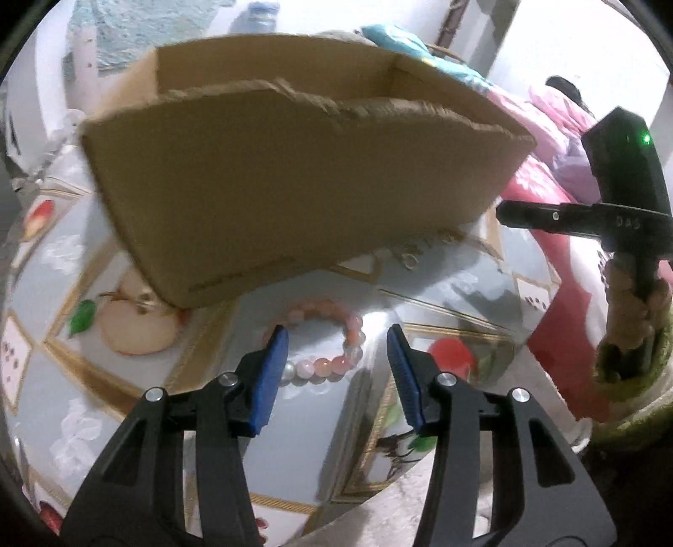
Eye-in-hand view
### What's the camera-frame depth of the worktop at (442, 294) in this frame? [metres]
0.178 metres, roughly.

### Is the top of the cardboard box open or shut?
The top of the cardboard box is open.

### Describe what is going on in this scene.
A black gripper with blue pads reaches over a table covered in a fruit-patterned cloth, with a beaded bracelet between its jaws and a brown box just beyond. On the right, a hand holds another black device with a green light. Pink and red fabric is heaped in the background.

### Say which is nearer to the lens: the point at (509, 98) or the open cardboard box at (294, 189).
The nearer one is the open cardboard box at (294, 189).

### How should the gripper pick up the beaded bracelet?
Pinch the beads gently and lift slowly.

